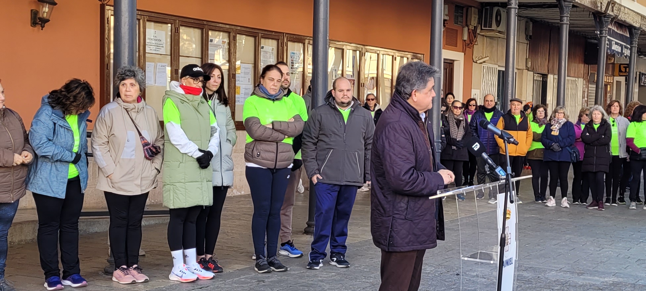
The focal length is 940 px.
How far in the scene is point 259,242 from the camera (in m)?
8.23

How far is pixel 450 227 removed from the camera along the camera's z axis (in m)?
11.6

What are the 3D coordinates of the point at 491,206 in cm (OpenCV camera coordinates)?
(89, 32, 490)

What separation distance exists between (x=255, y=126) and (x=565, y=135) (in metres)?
7.69

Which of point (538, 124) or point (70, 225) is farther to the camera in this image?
point (538, 124)

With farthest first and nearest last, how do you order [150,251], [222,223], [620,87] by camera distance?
[620,87]
[222,223]
[150,251]

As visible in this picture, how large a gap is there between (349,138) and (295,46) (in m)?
6.86

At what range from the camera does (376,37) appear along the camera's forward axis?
676 inches

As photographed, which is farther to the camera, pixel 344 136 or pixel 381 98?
pixel 381 98

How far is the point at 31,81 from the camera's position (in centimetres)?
1063

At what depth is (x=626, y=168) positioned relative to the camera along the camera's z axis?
15407 millimetres

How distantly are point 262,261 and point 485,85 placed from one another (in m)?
14.0

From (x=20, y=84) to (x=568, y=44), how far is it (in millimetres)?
17921

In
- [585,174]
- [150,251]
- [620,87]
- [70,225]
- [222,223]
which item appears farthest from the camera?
[620,87]

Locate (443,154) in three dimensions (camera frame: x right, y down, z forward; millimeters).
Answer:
(1894, 143, 14710)

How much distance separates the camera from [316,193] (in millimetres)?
8379

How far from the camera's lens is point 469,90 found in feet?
67.3

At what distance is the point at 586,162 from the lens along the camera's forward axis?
14.5 meters

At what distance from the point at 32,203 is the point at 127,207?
11.5 feet

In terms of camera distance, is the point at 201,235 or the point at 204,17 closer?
the point at 201,235

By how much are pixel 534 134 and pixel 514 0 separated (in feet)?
7.30

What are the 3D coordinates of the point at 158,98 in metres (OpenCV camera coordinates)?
(-2.06, -0.58, 12.19)

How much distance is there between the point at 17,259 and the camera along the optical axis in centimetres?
849
